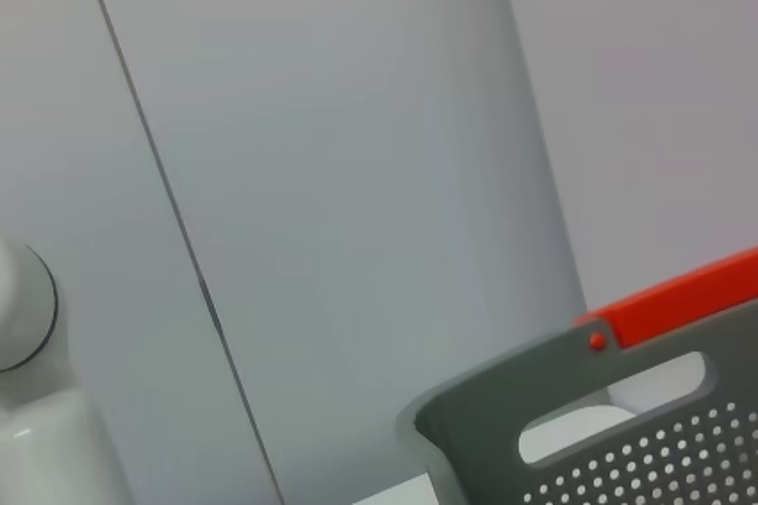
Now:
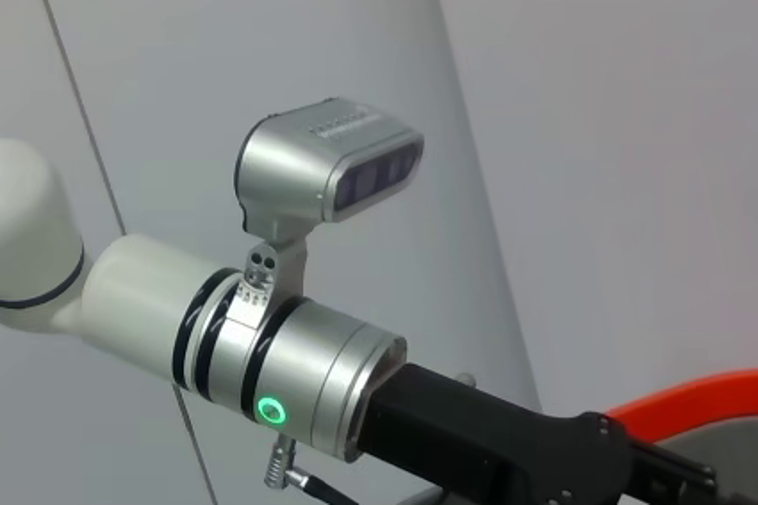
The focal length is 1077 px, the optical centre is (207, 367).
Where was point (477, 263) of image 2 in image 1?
[514, 146]
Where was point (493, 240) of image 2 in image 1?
[531, 121]
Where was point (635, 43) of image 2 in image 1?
out of view
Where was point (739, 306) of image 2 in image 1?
out of view
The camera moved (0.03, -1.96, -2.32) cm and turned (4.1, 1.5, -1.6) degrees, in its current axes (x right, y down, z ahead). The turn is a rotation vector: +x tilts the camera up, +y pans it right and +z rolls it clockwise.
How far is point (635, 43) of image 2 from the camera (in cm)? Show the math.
Same point in image 1: out of view, so can't triangulate
Estimated depth ≈ 69.7 cm
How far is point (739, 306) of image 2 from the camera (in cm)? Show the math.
Same point in image 1: out of view, so can't triangulate
Estimated depth ≈ 67.8 cm
